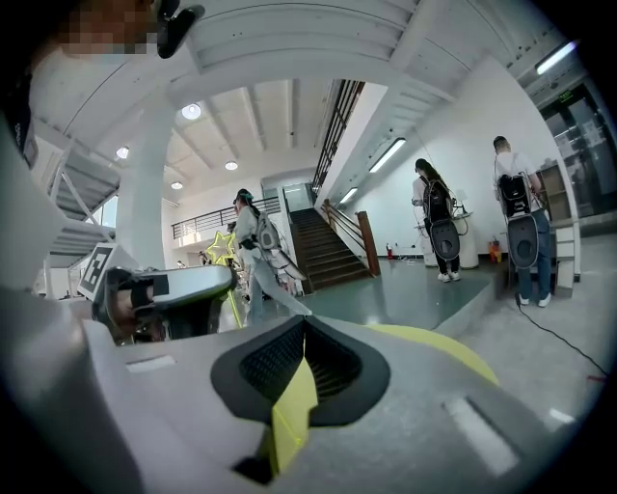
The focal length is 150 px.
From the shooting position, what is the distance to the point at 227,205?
20.560 feet

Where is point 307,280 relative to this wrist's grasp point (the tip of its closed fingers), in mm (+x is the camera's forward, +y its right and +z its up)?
(2320, 17, -569)

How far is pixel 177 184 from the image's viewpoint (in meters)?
5.177

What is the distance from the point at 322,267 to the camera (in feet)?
9.719

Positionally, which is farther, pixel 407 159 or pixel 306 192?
pixel 306 192

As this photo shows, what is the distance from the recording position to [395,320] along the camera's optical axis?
1.080 meters

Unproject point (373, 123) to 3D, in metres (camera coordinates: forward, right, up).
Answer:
(1.601, 0.943, 1.682)

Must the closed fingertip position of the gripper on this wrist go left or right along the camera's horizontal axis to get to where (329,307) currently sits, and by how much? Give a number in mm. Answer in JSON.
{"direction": "right", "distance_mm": 293}

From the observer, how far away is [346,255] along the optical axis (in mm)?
3203

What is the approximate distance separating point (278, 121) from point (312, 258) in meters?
5.689

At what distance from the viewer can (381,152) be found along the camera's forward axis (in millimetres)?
2692

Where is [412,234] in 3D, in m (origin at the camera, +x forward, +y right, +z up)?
(2.820, 2.344, 0.194)

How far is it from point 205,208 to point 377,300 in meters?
7.674

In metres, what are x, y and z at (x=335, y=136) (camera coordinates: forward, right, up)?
(2.967, 0.700, 2.538)

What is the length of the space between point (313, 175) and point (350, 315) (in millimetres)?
7504

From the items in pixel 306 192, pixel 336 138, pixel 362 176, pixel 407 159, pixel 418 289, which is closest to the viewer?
pixel 418 289

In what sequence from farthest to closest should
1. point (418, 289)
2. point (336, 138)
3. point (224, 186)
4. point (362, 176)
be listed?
point (224, 186), point (362, 176), point (336, 138), point (418, 289)

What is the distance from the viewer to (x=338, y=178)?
3.262 metres

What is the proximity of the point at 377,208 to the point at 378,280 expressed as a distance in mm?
2417

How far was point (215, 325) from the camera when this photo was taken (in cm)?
14.0

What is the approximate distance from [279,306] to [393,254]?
10.588 ft

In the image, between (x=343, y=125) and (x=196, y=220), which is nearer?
(x=343, y=125)

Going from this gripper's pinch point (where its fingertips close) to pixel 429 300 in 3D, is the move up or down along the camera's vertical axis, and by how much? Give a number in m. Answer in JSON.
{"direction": "down", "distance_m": 0.522}

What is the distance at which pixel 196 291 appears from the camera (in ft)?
0.350

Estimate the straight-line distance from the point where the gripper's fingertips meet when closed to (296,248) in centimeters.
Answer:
234.9

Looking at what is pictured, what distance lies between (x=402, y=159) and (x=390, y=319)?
121.52 inches
